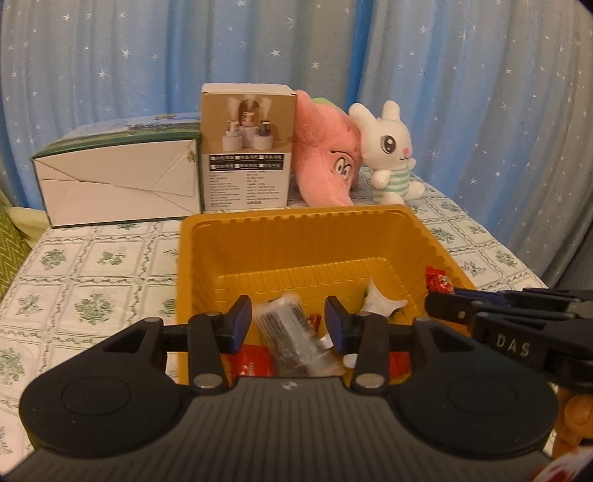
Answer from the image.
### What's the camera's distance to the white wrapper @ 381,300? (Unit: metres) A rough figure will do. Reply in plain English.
From the lens, the white wrapper @ 381,300 is about 0.27 metres away.

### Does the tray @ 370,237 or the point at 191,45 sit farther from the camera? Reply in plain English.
Between the tray @ 370,237 and the point at 191,45, the greater distance from the camera belongs to the point at 191,45.

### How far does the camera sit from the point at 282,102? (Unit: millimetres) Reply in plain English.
The camera sees the point at 282,102 at a depth of 353 millimetres.

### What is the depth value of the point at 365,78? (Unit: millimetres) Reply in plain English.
The point at 365,78 sits 532 millimetres from the camera.

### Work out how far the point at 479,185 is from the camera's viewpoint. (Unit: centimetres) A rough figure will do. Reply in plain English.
The point at 479,185 lies at roughly 72 centimetres from the camera.

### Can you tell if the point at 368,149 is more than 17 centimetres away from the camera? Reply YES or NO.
YES

